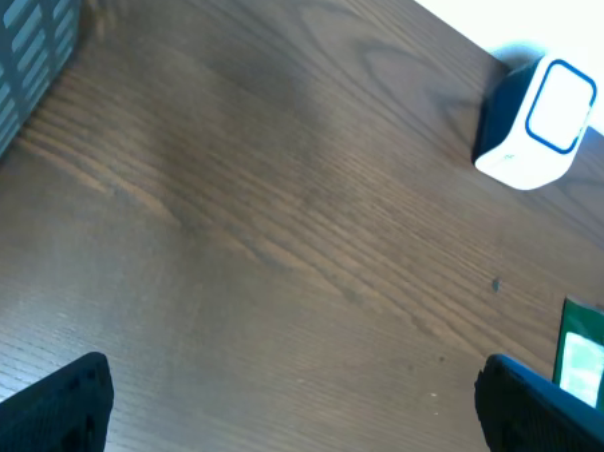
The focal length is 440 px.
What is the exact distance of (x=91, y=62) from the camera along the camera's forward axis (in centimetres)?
35.3

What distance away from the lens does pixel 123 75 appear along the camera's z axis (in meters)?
0.361

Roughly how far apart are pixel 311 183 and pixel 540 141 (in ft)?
0.802

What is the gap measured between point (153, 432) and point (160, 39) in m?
0.328

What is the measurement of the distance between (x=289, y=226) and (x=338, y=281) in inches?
2.73

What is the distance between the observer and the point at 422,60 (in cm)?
49.4

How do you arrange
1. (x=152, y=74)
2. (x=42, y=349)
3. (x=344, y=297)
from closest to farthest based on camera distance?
1. (x=42, y=349)
2. (x=152, y=74)
3. (x=344, y=297)

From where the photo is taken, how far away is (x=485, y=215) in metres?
0.495

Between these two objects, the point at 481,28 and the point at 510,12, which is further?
the point at 481,28

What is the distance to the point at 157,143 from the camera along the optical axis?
36.4 cm

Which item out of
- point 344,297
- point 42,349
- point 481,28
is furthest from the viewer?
point 481,28

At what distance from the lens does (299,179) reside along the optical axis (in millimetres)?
411

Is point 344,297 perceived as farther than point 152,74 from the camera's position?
Yes

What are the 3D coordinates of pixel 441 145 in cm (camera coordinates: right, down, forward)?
(15.4, -9.0, 48.6)

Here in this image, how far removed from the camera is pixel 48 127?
33.3 cm

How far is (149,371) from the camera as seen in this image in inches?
13.20

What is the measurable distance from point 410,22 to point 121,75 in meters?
0.325

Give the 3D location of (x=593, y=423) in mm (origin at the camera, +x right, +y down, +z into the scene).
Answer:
(43, 29, 65)

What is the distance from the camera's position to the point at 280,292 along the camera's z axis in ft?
1.270

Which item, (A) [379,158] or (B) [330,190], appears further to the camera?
(A) [379,158]

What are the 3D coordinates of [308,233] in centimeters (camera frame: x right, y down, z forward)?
(0.6, 0.7, 40.7)

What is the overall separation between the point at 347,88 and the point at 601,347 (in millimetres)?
435

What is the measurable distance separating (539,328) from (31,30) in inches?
21.37
